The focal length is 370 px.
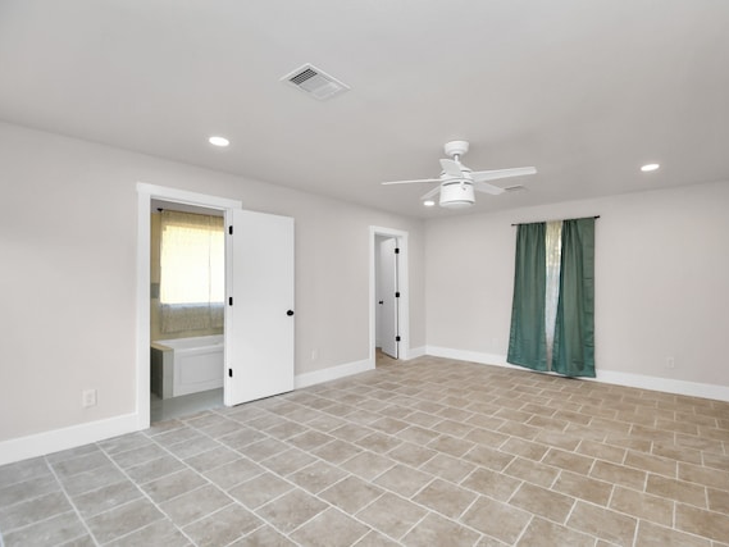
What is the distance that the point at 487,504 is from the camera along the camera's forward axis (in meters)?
2.20

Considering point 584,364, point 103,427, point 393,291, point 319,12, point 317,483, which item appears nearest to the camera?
point 319,12

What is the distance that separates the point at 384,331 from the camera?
22.6 ft

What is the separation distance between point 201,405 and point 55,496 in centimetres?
175

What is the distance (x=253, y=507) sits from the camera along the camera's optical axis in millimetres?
2212

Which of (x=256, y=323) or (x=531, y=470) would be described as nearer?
(x=531, y=470)

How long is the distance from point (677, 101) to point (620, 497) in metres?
2.57

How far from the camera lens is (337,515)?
212cm

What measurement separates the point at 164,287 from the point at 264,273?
216 cm

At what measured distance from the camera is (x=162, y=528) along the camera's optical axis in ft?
6.68

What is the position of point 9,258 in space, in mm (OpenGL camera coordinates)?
(-2650, 115, -2843)

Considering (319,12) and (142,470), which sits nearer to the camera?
(319,12)

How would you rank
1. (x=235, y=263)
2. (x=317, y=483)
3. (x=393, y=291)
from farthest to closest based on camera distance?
(x=393, y=291) → (x=235, y=263) → (x=317, y=483)

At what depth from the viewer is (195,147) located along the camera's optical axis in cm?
330

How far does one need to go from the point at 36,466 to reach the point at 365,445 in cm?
240

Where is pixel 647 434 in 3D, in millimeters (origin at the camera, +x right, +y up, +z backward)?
(2514, -1431, -3173)

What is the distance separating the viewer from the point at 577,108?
246 cm

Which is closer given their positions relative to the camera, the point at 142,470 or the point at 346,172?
the point at 142,470

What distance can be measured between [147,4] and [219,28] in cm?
29

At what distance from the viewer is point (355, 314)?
5.46 meters

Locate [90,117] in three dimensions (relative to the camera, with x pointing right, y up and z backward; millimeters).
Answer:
(-1977, 1130, -2726)

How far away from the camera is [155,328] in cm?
547

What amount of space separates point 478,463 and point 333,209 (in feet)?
11.9
